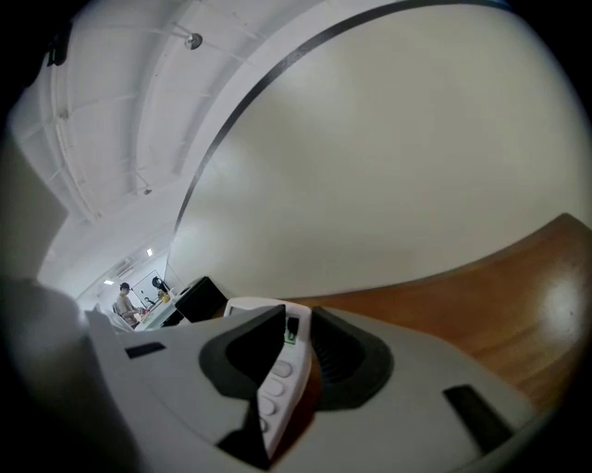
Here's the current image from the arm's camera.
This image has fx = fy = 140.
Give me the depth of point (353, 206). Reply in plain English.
The depth of point (353, 206) is 12.2 cm.
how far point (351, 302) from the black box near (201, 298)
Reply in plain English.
From point (351, 302) to the black box near (201, 298) it is 39.2 cm.
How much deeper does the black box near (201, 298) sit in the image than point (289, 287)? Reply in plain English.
Measured from the camera, the black box near (201, 298) sits behind point (289, 287) by 11.0 cm.
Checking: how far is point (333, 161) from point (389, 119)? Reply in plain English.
Straight-line distance, point (333, 161) to point (389, 119): 5.7 cm.
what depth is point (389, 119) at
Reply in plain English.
Along the camera's viewing axis, point (389, 119) is 7.6 cm out.
